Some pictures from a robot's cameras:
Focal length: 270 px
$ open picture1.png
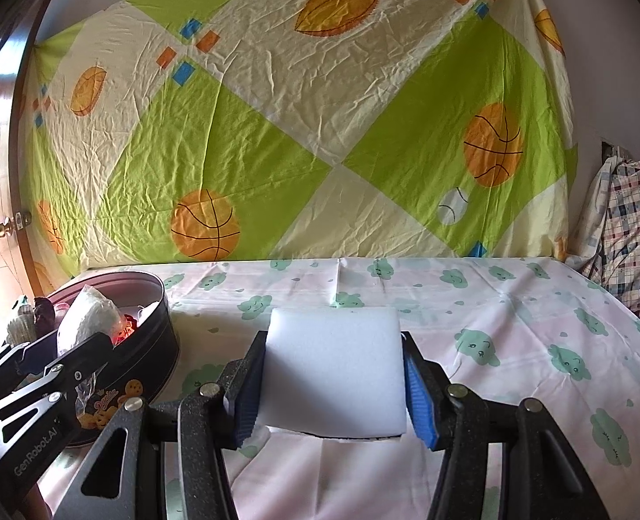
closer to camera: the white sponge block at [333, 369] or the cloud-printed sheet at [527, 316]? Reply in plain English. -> Between the white sponge block at [333, 369] and the cloud-printed sheet at [527, 316], the one more in the foreground is the white sponge block.
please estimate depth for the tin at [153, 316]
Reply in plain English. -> Measured from the camera, the tin at [153, 316] is 213 mm away.
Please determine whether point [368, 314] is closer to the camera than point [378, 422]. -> no
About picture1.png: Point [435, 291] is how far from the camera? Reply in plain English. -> Along the camera's viewing axis, point [435, 291] is 356 mm out.
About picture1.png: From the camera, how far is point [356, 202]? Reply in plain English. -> The camera is separated from point [356, 202] by 454 mm.
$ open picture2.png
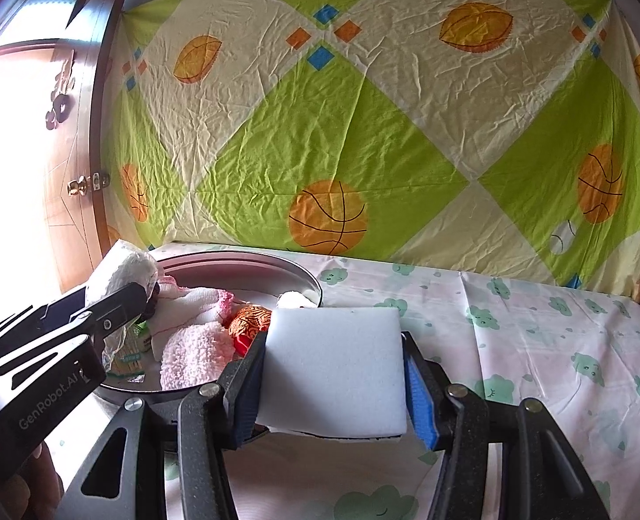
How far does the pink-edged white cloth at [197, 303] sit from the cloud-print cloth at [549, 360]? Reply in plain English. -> As the crow flies, the cloud-print cloth at [549, 360] to the pink-edged white cloth at [197, 303] is 396 mm.
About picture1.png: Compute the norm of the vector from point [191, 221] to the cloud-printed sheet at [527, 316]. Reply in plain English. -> Point [191, 221] and the cloud-printed sheet at [527, 316] sit about 556 mm from each other.
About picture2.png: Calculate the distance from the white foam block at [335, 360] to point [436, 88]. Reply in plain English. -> Straight-line distance, the white foam block at [335, 360] to point [436, 88]: 428 mm.
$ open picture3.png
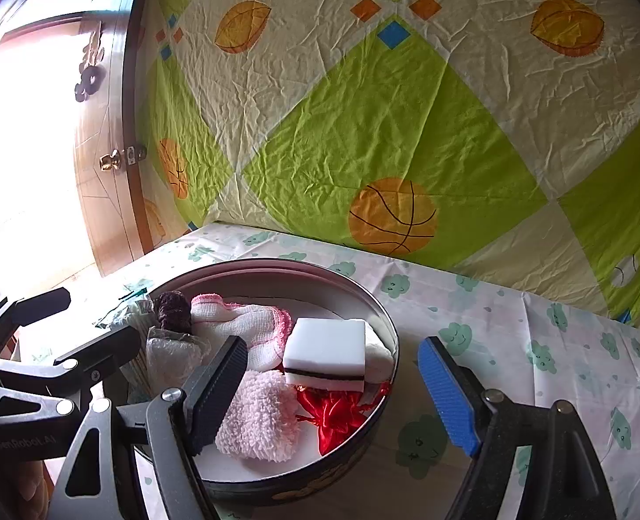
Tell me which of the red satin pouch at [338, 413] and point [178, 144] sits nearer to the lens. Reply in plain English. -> Between the red satin pouch at [338, 413] and point [178, 144], the lens is nearest to the red satin pouch at [338, 413].
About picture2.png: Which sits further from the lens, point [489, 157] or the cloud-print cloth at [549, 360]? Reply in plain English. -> Given the cloud-print cloth at [549, 360] and point [489, 157], the farther one from the lens is point [489, 157].
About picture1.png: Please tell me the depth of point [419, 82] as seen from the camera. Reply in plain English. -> Point [419, 82] sits 348 mm from the camera.
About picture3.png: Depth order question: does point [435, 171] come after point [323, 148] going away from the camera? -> no
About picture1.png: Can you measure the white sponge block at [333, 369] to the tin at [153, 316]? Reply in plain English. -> The white sponge block at [333, 369] and the tin at [153, 316] are 200 mm apart.
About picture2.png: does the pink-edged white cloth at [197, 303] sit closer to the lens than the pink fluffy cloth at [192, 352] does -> no
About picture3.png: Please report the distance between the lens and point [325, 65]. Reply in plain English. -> Point [325, 65] has a depth from the camera of 340 mm.
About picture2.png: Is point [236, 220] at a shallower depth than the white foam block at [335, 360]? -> no
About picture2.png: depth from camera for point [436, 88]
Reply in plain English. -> Point [436, 88] has a depth from the camera of 335 mm.
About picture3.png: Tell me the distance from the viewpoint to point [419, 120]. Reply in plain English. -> From where the picture was taken, point [419, 120] is about 321 mm away.
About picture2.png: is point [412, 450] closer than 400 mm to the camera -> yes
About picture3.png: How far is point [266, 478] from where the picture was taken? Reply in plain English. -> The range from the camera to point [266, 478] is 106 mm.
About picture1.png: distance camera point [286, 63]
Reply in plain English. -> By my estimate, point [286, 63] is 346 mm from the camera.
